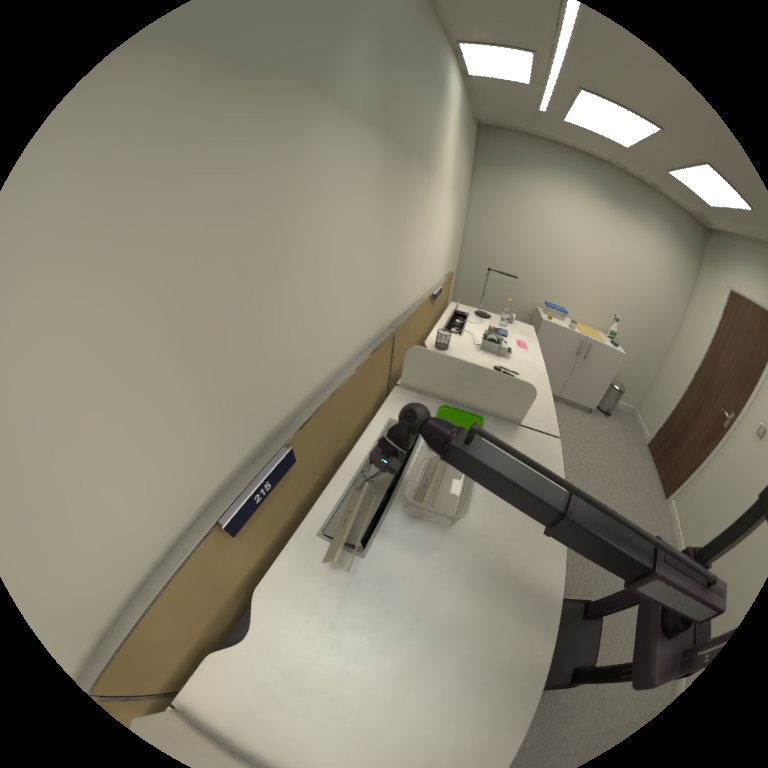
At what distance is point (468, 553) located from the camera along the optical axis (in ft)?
1.789

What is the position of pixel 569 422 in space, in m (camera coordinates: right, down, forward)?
(1.834, 0.381, 2.086)

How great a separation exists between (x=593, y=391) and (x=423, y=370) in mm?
2282

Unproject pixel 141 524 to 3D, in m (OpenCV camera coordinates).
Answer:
(-0.354, 0.205, 0.217)

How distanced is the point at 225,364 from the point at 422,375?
77.6 centimetres

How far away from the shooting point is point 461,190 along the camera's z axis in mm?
1587

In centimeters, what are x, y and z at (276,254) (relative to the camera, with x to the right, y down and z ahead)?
(-17.6, -21.1, 36.1)

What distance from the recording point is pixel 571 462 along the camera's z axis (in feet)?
5.546

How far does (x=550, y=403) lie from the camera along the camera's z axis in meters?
1.078

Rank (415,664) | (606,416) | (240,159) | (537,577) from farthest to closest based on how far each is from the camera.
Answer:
(606,416) > (537,577) > (415,664) > (240,159)

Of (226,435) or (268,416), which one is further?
(268,416)

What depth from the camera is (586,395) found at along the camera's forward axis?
2123 mm

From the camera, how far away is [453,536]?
586 mm

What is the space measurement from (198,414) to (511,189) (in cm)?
281.5

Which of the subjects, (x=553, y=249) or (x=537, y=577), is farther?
(x=553, y=249)

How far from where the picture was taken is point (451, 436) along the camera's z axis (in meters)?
0.482

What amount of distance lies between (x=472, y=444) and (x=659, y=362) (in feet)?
11.162

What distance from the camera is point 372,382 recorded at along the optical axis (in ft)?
2.925

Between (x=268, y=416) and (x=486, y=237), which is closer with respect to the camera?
(x=268, y=416)

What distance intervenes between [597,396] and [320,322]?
283.0cm

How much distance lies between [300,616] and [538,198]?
3102mm

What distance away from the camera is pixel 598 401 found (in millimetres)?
2084

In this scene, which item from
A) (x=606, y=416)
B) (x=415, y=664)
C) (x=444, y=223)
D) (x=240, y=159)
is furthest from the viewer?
(x=606, y=416)
